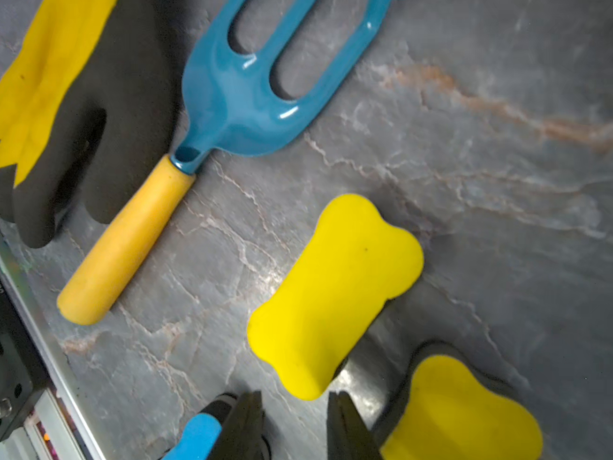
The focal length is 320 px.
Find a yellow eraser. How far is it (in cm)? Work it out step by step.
Location: (359, 264)
Endpoints: (274, 367), (386, 223)
Apparent size = √((386 − 274)² + (367 − 223)²) = 182 px
Physical size ≈ 6.3 cm
Distance from the camera = focal length × physical size ÷ apparent size = 320 × 6.3 ÷ 182 = 11.1 cm
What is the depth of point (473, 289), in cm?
11.4
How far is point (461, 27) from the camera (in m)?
0.115
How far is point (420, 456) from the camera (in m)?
0.100
